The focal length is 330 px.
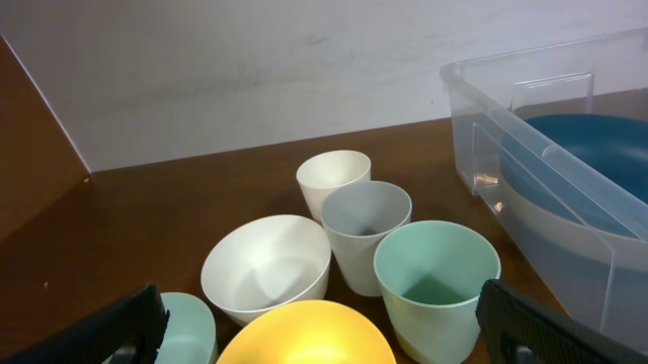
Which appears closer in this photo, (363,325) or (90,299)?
(363,325)

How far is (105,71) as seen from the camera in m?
0.587

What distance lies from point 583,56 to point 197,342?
1.681 feet

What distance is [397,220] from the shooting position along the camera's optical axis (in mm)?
287

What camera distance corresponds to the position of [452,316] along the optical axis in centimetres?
18.8

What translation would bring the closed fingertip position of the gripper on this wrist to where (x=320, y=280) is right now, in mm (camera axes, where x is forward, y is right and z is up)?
(187, -3, -51)

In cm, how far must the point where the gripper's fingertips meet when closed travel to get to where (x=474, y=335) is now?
16.5

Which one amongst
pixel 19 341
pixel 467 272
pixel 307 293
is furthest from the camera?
pixel 19 341

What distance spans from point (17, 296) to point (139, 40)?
16.47 inches

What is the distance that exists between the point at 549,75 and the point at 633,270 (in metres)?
0.310

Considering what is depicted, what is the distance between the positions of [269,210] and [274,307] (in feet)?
0.709

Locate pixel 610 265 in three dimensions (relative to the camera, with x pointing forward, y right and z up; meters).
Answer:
(0.180, 0.158, -0.046)

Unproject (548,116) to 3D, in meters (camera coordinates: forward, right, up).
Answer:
(0.377, 0.258, 0.077)

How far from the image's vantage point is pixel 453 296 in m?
0.254

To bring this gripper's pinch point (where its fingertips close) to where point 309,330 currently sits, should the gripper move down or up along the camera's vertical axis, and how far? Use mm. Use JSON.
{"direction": "down", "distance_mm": 76}

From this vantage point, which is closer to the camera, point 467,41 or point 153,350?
point 153,350

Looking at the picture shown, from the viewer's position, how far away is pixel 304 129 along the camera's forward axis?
0.624 metres

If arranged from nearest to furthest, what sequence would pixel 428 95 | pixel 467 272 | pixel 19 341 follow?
pixel 467 272 → pixel 19 341 → pixel 428 95

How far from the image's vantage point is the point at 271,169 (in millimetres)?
551

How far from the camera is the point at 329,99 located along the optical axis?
59.2 cm

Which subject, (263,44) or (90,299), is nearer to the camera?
(90,299)

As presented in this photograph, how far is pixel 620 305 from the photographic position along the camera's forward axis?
0.598 ft

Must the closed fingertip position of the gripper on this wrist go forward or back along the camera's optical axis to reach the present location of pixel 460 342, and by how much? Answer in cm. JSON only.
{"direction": "forward", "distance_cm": 11.4}

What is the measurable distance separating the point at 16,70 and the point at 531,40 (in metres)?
0.887

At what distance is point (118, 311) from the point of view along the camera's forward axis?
0.248 feet

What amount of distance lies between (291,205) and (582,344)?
1.307ft

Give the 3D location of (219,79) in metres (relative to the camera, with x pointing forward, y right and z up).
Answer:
(0.584, -0.189, 0.184)
